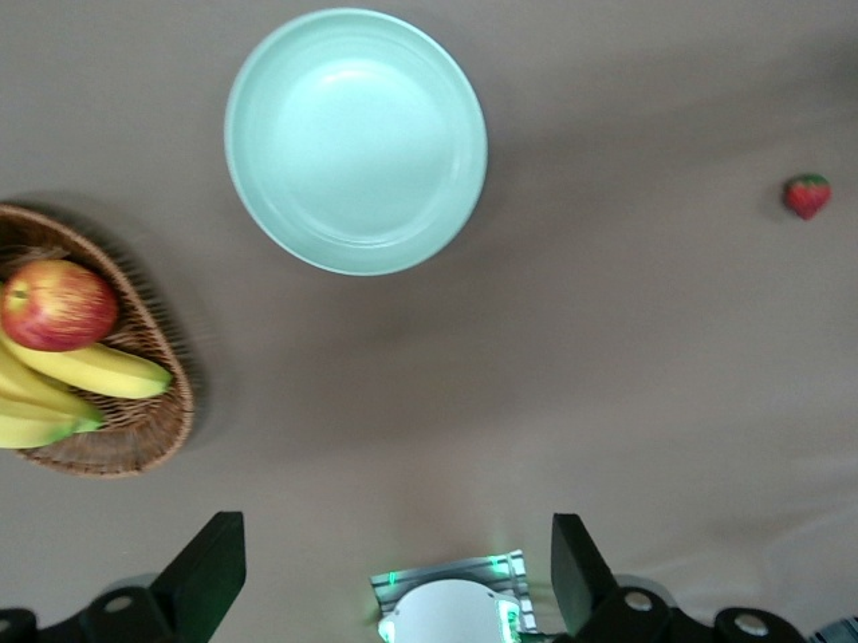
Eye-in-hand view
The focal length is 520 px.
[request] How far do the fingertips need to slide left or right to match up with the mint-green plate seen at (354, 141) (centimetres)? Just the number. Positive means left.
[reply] 5.3
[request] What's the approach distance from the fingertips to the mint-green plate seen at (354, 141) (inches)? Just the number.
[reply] 10.6
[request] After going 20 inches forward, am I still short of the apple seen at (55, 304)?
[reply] no
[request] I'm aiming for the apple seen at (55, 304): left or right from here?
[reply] left
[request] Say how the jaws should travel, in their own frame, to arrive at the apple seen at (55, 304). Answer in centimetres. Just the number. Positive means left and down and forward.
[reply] (27.9, -5.9, 23.6)
